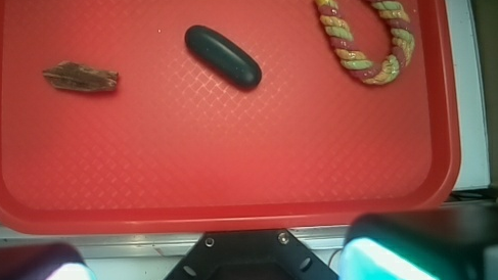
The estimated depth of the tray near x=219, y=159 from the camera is 28.7 centimeters.
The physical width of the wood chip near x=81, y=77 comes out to 2.2 centimeters.
